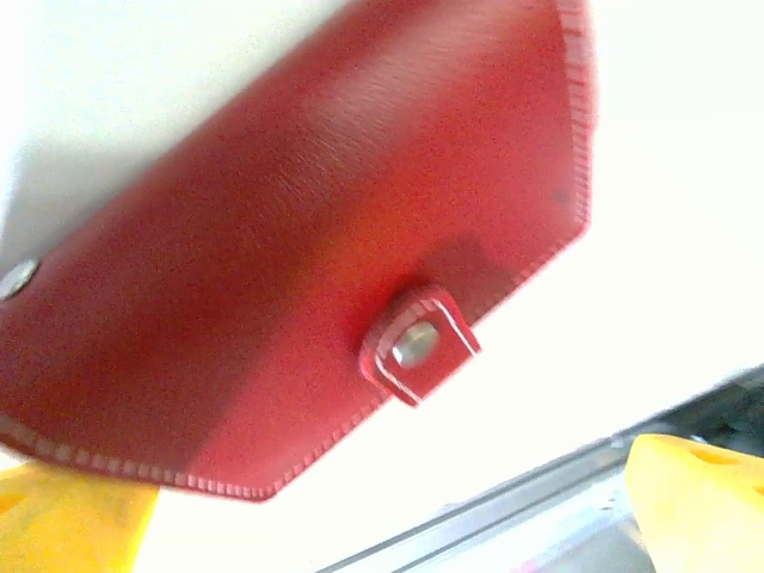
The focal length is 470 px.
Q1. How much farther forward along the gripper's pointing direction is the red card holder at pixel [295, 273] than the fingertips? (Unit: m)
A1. 0.012

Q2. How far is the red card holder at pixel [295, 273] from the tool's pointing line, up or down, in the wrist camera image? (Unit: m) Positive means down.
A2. -0.035

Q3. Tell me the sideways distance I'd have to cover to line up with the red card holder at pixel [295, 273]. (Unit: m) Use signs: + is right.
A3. -0.018

